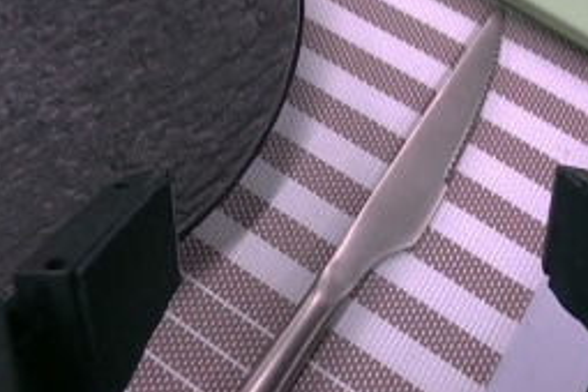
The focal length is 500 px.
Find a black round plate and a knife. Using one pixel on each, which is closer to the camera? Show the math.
Black round plate: at (70, 14), depth ≈ 19.5 cm
Knife: at (400, 210), depth ≈ 17.4 cm
Compare the depths: 17.4 < 19.5
Closer to the camera: knife
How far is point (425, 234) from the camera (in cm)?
17.5
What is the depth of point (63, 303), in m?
0.065
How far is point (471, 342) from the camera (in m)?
0.164
